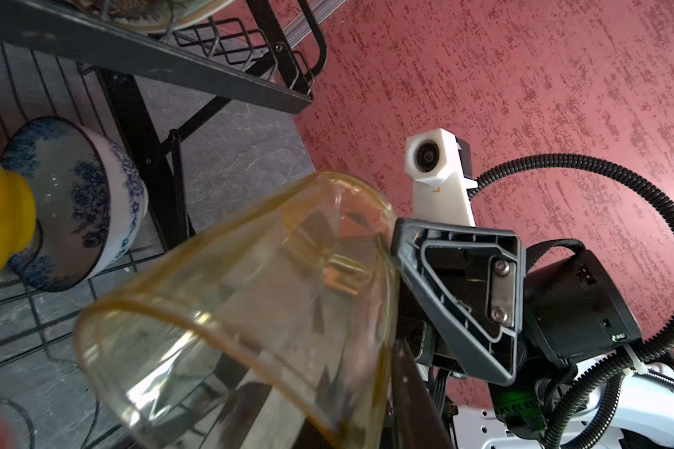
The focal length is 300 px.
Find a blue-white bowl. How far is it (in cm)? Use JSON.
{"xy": [79, 172], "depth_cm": 26.0}
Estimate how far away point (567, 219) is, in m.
0.62
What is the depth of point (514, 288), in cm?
14.3
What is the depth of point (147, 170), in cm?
31.7
